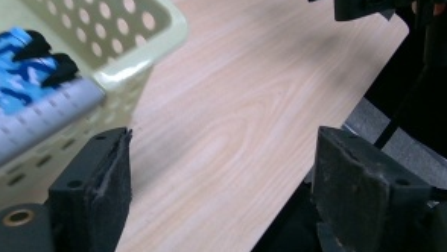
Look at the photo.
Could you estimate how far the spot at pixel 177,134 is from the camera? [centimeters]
22.3 centimeters

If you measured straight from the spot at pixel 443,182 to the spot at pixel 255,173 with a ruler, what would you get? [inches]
59.1 inches

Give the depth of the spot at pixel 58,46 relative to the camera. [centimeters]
22.0 centimeters

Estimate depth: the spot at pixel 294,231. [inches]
12.6 inches

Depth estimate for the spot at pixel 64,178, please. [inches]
2.7 inches

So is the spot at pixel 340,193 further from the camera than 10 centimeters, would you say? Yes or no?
no

